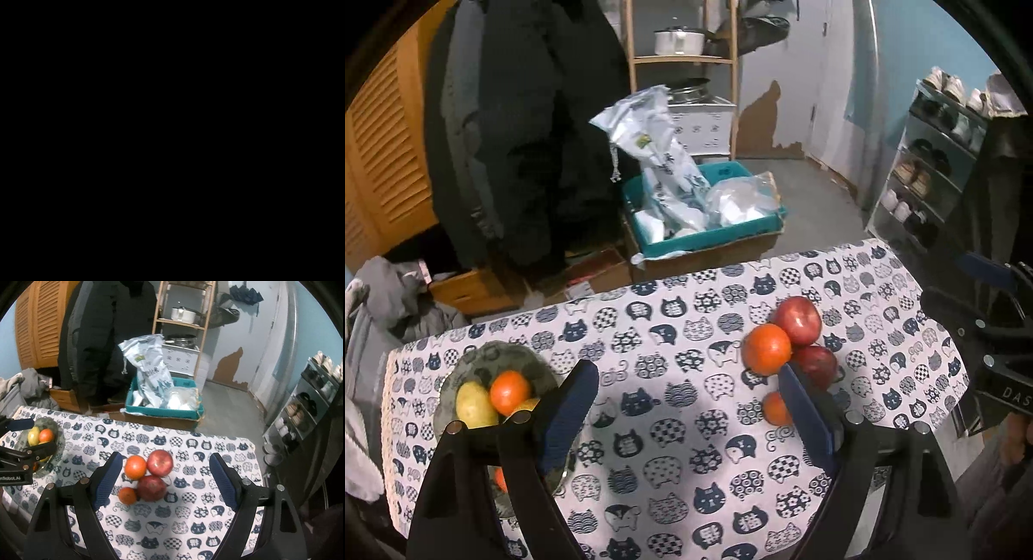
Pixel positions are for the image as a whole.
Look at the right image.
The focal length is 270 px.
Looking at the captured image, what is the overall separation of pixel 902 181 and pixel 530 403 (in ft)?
4.660

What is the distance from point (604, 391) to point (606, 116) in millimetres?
455

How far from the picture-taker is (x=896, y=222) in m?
0.948

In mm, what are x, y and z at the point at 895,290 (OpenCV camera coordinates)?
(414, 0, 405)

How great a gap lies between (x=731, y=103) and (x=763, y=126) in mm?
1066

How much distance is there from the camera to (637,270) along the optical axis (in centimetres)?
71.9

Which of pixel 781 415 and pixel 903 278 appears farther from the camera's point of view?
pixel 903 278

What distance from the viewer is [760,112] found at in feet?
4.467

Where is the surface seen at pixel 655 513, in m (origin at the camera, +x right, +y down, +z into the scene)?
(-0.034, 0.237, 0.205)

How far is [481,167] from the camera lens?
1.181 ft

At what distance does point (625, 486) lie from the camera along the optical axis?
232 millimetres

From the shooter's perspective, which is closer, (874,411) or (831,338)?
(874,411)

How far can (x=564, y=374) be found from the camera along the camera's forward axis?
323mm

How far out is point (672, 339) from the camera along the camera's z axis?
1.172 ft

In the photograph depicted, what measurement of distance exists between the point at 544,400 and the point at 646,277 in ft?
1.647

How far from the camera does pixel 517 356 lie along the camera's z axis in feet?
1.076

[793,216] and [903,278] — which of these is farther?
[793,216]

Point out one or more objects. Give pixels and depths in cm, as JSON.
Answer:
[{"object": "large orange", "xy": [765, 349], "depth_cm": 30.1}, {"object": "yellow fruit", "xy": [474, 405], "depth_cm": 23.1}, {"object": "green bowl", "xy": [487, 358], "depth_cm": 31.8}]
